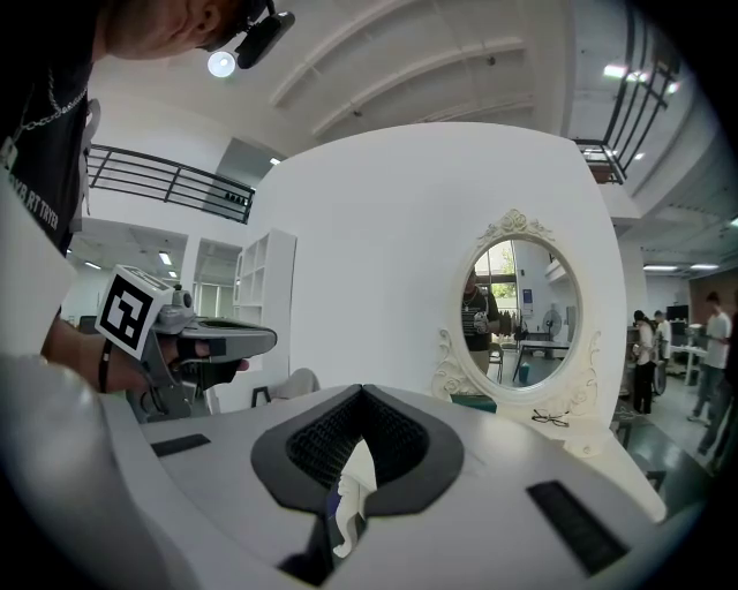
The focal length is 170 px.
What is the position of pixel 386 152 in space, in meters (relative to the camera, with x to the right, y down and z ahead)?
(0.144, -0.963, 0.959)

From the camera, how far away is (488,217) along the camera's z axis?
60.7cm

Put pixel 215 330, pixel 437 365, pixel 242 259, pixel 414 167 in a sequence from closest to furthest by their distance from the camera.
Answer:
pixel 215 330 < pixel 437 365 < pixel 414 167 < pixel 242 259

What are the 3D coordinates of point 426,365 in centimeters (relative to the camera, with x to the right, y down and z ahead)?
(27.0, 30.7, 72.1)

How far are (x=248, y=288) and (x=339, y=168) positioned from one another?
4.610ft

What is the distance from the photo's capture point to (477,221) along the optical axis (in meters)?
0.63

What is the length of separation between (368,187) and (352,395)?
3.961ft

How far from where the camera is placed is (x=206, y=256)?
9.798 feet

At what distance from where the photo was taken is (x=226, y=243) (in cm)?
250.8

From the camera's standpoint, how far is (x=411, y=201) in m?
0.83

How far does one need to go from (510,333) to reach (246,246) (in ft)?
11.21

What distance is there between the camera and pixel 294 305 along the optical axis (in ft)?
4.53

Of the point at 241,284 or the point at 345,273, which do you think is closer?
the point at 345,273

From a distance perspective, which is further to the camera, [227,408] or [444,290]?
[227,408]

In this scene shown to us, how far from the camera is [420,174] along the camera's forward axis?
0.81 meters

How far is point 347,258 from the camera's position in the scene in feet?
3.49

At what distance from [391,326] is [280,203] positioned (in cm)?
199.2

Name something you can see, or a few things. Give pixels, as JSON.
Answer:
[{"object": "oval mirror", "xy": [525, 310]}]
